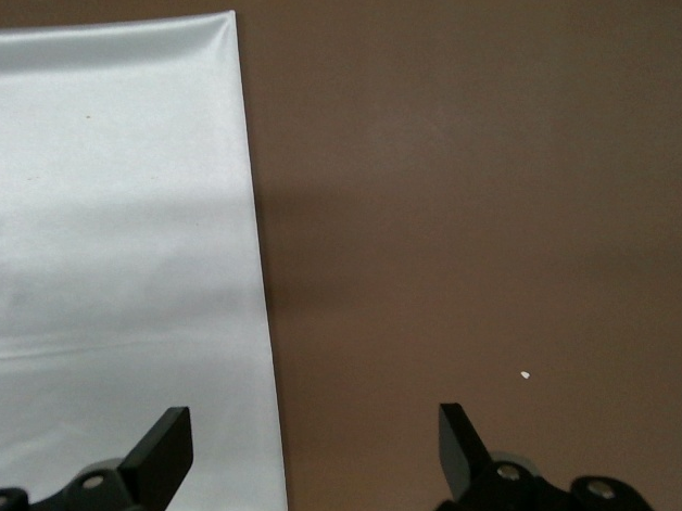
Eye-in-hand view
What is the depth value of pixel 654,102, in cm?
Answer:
43.5
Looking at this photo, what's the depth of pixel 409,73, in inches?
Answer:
16.7
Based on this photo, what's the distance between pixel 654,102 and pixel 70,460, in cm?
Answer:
77.7
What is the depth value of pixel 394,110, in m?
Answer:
0.431
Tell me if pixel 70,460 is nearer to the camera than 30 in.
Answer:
Yep
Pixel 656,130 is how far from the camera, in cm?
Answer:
44.1
